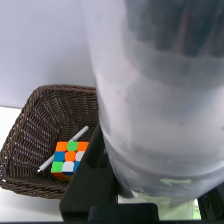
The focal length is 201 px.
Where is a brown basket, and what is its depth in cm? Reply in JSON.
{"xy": [14, 149], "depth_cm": 32.7}
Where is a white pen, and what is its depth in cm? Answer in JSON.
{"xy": [78, 135], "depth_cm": 42.4}
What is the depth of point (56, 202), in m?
0.368
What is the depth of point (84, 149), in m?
0.349
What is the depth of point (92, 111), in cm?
41.6
